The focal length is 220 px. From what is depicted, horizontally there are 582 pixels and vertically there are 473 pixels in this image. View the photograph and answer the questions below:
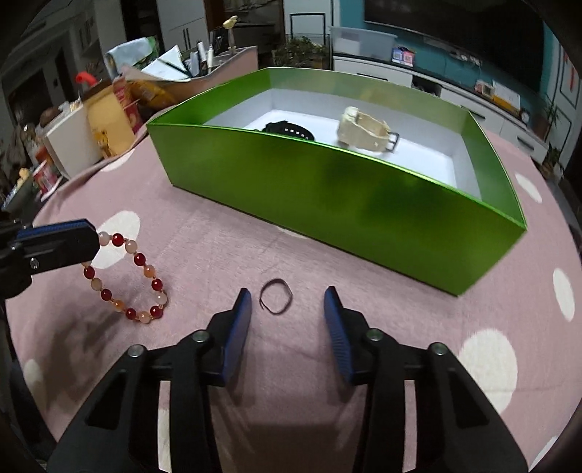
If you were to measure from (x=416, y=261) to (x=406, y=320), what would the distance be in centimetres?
3.6

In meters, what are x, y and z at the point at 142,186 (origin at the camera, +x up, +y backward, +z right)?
(0.058, -0.215, -0.167)

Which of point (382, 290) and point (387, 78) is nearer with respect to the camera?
point (382, 290)

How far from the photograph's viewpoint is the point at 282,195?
0.447ft

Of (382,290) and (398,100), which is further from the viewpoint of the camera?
(398,100)

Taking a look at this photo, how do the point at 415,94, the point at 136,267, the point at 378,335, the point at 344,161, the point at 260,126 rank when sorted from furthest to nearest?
the point at 260,126
the point at 415,94
the point at 136,267
the point at 344,161
the point at 378,335

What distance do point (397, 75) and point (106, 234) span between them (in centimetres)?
181.2

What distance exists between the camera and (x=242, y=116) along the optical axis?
0.258m

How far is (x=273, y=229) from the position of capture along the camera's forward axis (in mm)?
163

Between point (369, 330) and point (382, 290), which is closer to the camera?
point (369, 330)

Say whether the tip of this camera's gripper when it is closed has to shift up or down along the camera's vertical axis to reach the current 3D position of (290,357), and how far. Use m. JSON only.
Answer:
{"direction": "down", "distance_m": 0.029}

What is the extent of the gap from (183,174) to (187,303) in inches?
4.45

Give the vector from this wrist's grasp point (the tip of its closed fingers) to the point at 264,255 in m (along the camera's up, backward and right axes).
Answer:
(0.023, -0.021, -0.017)

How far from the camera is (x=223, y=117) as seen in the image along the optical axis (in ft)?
0.760

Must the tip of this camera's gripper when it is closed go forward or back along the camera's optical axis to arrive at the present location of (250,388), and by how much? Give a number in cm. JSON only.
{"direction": "back", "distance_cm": 3.1}

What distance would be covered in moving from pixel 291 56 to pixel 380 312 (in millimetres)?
1998

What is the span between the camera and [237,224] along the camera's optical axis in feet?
0.554

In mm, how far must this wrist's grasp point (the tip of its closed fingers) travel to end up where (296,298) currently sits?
4

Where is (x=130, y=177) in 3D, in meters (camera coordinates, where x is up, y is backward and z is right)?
(0.076, -0.231, -0.203)

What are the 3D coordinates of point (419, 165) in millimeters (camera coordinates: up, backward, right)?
(79, -207, 146)

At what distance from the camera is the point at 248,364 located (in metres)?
0.107

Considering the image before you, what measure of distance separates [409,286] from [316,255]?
0.066m

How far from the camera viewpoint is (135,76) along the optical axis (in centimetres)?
26.3

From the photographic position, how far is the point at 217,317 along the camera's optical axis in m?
0.092

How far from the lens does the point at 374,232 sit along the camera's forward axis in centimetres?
12.0

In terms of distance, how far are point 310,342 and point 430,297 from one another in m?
0.084

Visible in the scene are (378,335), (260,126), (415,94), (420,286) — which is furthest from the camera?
(260,126)
